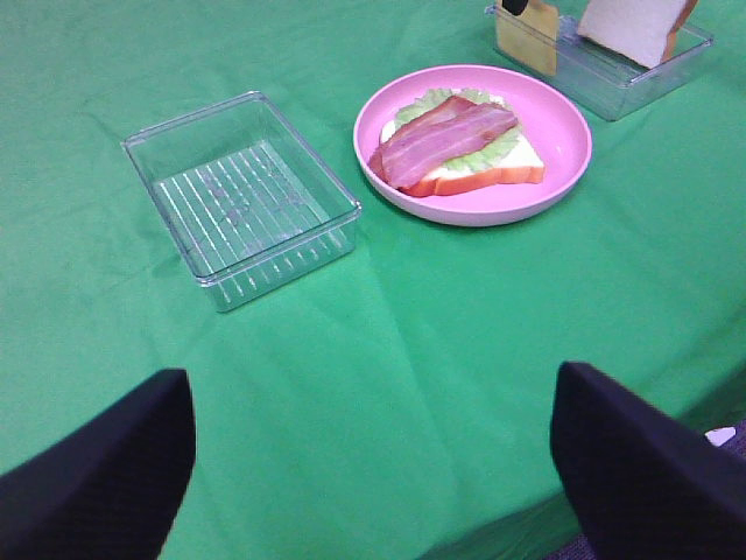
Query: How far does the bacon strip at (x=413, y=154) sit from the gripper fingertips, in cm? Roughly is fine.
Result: 40 centimetres
